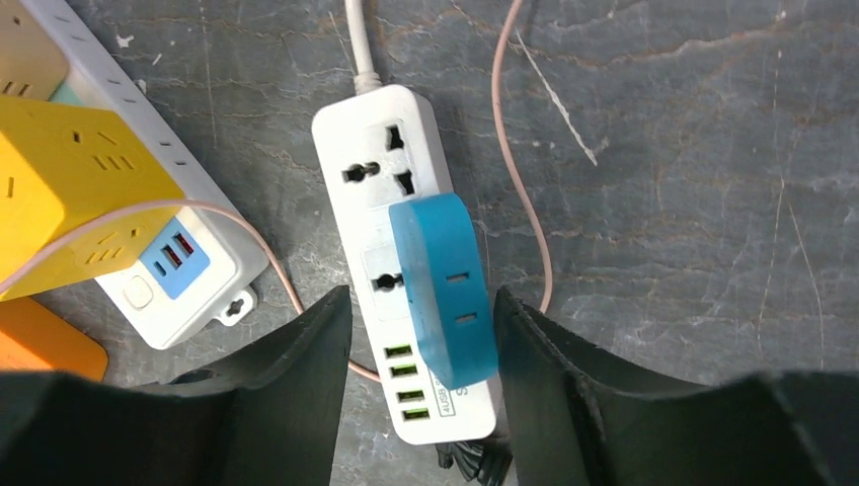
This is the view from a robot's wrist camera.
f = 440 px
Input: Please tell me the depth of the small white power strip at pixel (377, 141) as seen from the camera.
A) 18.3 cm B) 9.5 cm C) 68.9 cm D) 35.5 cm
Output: A) 18.3 cm
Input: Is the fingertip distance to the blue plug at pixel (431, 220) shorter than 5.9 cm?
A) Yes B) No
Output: A) Yes
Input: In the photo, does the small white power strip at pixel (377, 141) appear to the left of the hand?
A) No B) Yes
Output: B) Yes
